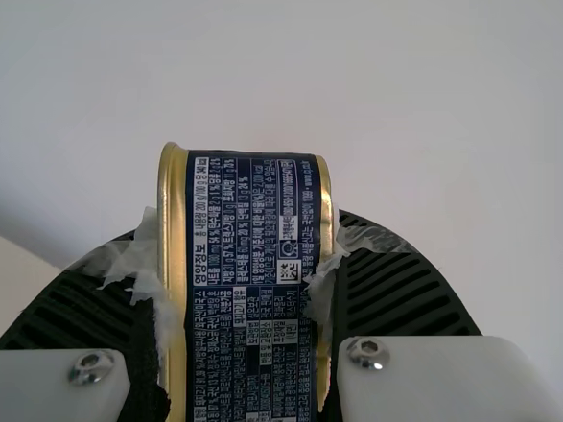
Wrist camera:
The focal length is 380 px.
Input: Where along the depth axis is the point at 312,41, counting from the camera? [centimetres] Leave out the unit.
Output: 43.5
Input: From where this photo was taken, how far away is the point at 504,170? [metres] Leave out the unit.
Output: 0.512
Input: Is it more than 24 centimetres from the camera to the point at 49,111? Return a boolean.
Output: true
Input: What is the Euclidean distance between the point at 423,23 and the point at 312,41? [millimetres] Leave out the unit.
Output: 138
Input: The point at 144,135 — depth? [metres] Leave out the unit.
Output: 0.448
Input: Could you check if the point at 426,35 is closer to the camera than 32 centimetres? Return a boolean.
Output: false
